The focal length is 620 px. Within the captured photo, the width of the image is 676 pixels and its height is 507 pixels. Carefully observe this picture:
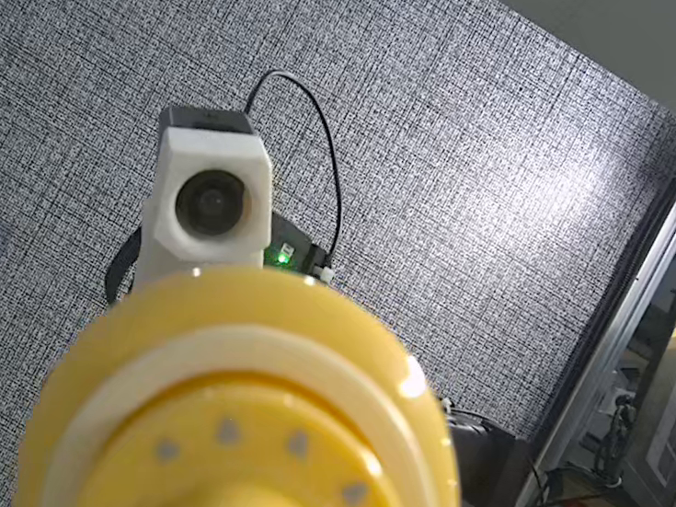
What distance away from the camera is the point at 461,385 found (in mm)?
799

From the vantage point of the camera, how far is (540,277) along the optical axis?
831mm

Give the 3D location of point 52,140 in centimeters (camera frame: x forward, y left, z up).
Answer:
(71.8, 35.0, 13.0)

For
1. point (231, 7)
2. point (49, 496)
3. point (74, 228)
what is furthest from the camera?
point (231, 7)

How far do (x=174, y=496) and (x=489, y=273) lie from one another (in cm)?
78.7

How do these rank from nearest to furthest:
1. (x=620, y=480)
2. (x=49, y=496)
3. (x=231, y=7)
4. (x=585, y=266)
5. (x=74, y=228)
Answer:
(x=49, y=496), (x=620, y=480), (x=74, y=228), (x=231, y=7), (x=585, y=266)

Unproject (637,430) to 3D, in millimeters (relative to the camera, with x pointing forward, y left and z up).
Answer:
(665, -285, -167)

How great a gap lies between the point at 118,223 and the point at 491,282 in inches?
18.33

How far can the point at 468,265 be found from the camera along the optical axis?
2.672 feet

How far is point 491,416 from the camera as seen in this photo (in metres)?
0.80

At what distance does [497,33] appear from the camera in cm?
84.4

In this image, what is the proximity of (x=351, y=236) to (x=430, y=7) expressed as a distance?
28.0cm

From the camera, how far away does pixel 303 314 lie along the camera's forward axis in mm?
68

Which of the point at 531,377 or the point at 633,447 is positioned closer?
the point at 633,447

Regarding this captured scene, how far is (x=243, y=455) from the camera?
5.8 cm

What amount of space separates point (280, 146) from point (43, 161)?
29.3 cm

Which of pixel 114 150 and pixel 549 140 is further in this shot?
pixel 549 140

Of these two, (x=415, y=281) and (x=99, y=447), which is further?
(x=415, y=281)

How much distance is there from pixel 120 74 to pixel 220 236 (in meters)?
0.63

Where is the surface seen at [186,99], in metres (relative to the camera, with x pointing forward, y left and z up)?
(0.759, 0.191, 0.175)

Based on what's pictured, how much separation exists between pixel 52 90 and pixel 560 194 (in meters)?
0.64

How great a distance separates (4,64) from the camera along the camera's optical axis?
714mm

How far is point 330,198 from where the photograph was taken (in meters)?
0.79
